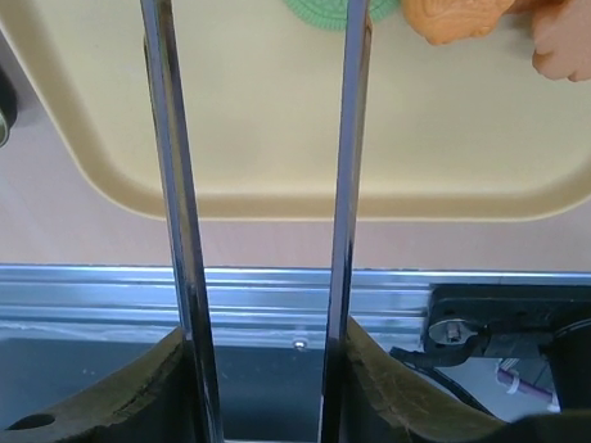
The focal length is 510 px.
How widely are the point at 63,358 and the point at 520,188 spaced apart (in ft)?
1.18

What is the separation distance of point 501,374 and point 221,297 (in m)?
0.21

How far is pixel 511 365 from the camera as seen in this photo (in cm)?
34.7

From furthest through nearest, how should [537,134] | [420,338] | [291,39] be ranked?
[420,338] → [537,134] → [291,39]

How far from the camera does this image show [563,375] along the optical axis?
271mm

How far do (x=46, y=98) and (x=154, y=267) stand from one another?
0.12 metres

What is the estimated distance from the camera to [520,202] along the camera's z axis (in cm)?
22.4

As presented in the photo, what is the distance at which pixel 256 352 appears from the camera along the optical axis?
36.4 cm

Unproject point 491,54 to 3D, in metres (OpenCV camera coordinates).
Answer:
(0.067, -0.057, 0.177)

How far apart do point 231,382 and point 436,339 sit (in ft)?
0.57

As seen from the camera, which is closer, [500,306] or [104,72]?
[104,72]

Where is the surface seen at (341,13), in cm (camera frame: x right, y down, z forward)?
(1.4, -6.5, 16.5)

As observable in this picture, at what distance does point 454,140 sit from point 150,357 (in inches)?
5.95

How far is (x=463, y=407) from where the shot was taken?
7.8cm

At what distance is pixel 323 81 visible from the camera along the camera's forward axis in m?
0.19

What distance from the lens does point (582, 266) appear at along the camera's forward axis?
0.27m

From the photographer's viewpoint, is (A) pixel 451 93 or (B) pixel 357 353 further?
(A) pixel 451 93

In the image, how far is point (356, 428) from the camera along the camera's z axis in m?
0.09

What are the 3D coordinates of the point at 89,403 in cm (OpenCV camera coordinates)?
(-3.4, 3.0, 8.0)

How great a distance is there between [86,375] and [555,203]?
1.240 ft

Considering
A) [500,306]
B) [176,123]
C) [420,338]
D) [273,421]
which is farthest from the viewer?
[273,421]

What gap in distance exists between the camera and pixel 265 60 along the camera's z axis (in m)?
0.19

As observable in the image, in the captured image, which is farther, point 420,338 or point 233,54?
point 420,338
